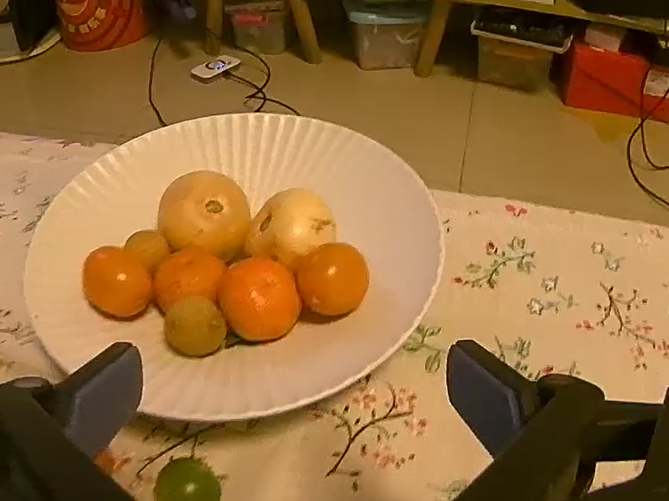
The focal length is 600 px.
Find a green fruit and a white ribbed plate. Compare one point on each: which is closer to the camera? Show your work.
Green fruit: pixel (186, 485), depth ≈ 21.5 cm
White ribbed plate: pixel (75, 230), depth ≈ 31.1 cm
Compare the depths: 21.5 < 31.1
Closer: green fruit
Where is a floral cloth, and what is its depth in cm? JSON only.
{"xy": [658, 310], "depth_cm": 27.9}
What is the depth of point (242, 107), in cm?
108.1
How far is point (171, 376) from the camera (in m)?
0.245
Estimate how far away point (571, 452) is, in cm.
6.9
